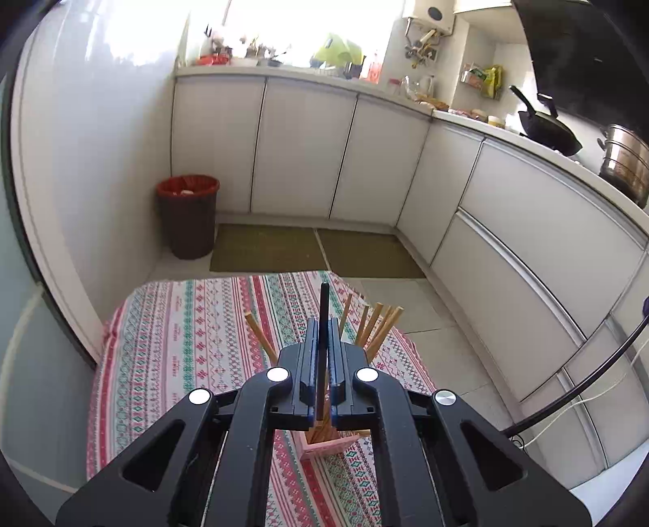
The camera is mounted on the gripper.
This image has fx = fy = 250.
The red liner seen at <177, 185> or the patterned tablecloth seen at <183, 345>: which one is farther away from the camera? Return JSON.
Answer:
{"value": "red liner"}
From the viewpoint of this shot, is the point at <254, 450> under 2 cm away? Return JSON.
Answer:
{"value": false}
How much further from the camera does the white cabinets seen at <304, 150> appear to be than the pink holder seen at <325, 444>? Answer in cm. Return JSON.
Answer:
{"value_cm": 81.5}
